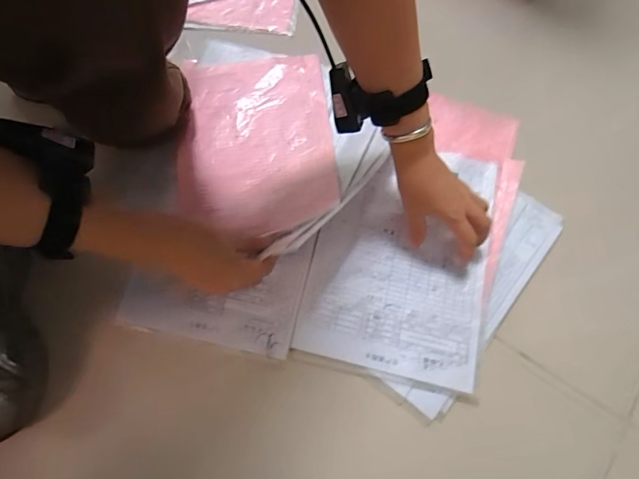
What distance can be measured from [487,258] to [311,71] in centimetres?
36.1

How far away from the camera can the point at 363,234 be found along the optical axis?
50.3 cm

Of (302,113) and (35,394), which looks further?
(302,113)

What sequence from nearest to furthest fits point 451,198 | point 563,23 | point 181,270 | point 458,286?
point 181,270 → point 451,198 → point 458,286 → point 563,23

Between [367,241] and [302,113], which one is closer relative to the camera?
[367,241]

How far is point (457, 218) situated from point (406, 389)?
19.9cm

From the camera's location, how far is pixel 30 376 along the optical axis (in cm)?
43.1

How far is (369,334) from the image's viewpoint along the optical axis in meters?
0.47

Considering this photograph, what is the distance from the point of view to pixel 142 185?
0.50 metres

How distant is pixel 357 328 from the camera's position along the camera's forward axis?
18.47 inches

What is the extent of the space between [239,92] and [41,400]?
1.494 feet

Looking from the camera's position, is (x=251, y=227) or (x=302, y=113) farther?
(x=302, y=113)

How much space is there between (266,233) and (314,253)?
0.07 metres

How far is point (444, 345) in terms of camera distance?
461 millimetres

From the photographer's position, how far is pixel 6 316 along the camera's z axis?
0.44 m

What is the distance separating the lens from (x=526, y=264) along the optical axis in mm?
502

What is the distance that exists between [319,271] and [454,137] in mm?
274

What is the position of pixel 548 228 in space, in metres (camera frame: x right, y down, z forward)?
(0.294, -0.014, 0.512)

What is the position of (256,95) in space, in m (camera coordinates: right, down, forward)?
(-0.090, -0.208, 0.572)

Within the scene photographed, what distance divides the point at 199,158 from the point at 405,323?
342 mm

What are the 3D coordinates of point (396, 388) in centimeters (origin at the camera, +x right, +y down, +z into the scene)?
(8.7, 16.9, 44.9)

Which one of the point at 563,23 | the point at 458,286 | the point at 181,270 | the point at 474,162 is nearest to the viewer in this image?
the point at 181,270

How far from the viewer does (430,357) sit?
457 mm
